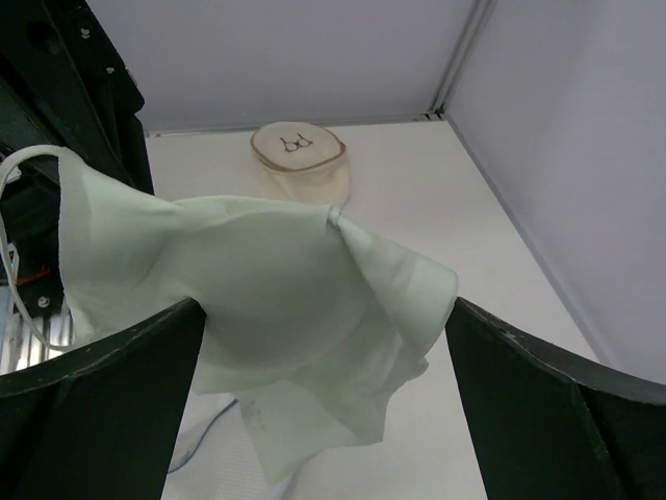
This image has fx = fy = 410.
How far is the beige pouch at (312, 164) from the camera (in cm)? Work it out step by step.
Physical span ≈ 15.7 cm
Edges: (258, 164), (348, 164)
Span in pixels = 348 − 258 = 90 px
Depth = focal length × physical span ÷ span in pixels = 410 × 15.7 ÷ 90 = 71.5 cm
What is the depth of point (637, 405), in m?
0.061
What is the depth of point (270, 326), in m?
0.151
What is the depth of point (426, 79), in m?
0.883
